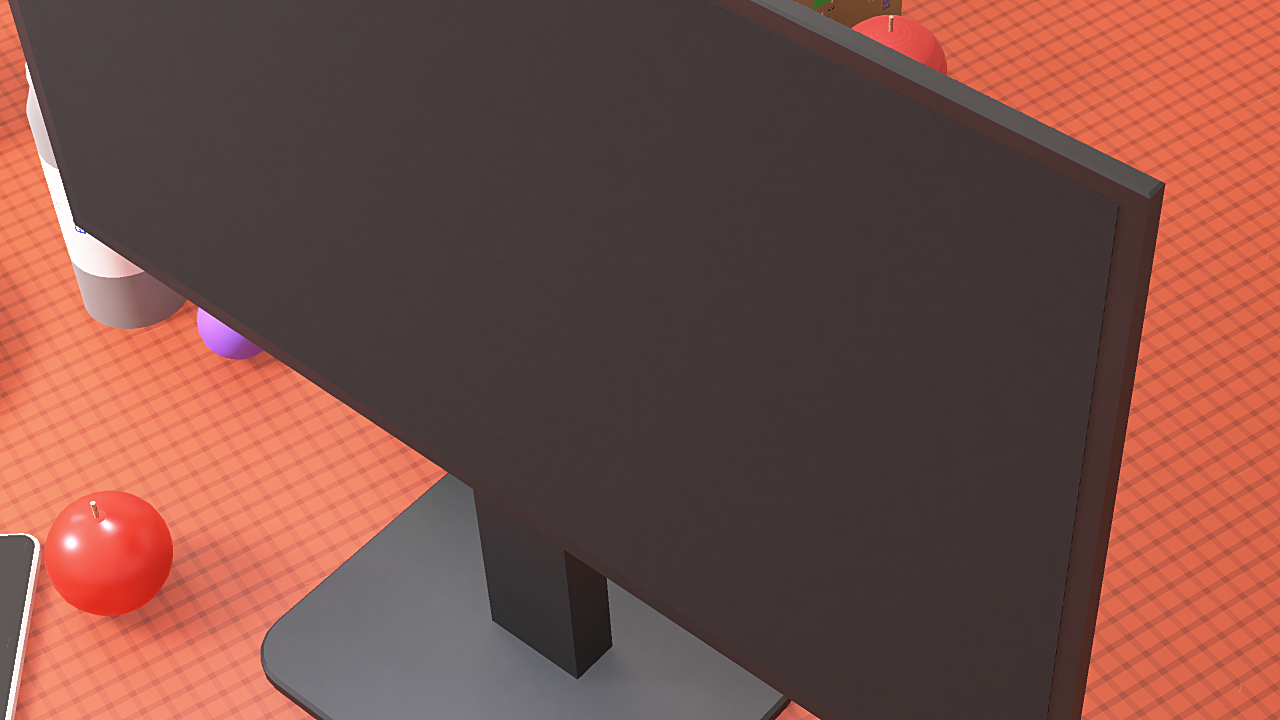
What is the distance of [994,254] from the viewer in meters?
0.73

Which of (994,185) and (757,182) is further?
(757,182)

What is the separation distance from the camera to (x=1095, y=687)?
3.732 feet

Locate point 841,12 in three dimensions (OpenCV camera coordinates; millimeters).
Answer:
(118, -204, 1428)

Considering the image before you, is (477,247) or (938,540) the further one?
(477,247)

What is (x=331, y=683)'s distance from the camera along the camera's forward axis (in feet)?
3.76

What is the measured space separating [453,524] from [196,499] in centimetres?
13.7

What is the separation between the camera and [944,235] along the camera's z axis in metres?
0.74

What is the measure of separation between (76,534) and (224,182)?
209 millimetres

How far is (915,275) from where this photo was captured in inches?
30.01

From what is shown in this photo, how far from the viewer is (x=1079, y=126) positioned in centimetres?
140.1

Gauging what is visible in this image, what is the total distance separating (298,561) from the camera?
47.60 inches

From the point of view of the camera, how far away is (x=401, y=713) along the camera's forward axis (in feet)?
3.72

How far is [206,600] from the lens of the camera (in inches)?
47.05

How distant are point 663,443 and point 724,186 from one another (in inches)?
6.23

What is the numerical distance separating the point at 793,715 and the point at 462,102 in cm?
38.6

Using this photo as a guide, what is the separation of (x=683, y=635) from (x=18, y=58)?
0.61 metres

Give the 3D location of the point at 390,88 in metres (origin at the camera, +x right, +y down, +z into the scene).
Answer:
(-0.094, -0.102, 0.912)

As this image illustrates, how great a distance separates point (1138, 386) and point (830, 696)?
0.37 meters

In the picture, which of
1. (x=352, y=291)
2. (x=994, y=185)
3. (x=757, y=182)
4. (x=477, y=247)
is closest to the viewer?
(x=994, y=185)

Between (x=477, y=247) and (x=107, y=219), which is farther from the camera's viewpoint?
(x=107, y=219)

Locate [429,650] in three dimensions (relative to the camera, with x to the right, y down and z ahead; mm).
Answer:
(-100, 138, 1156)

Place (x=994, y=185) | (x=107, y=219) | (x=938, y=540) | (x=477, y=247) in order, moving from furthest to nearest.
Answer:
1. (x=107, y=219)
2. (x=477, y=247)
3. (x=938, y=540)
4. (x=994, y=185)
